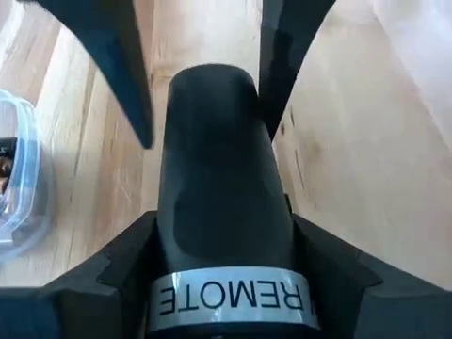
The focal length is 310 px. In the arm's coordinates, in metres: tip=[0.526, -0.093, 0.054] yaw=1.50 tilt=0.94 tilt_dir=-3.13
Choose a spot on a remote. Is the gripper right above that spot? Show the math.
Remote: pixel (226, 199)
Going straight down, the gripper lands at: (218, 225)
Gap right in the image ~ 0.003 m
Gap up in the image ~ -0.004 m
Image right, in the arm's axes = (cos(yaw), sin(yaw)) = (cos(1.50), sin(1.50)) = (0.071, 0.997)
Image up, in the arm's axes = (-sin(yaw), cos(yaw)) = (-0.997, 0.071)
Move = gap right * image right + gap up * image up = 0.003 * (0.071, 0.997) + (-0.004) * (-0.997, 0.071) = (0.004, 0.003) m
New position = tip + move = (0.526, -0.093) + (0.004, 0.003) = (0.530, -0.090) m
Distance to move = sqrt(0.004**2 + 0.003**2) = 0.005 m
Lined up (within 0.02 m)? 0.005 < 0.02, so yes
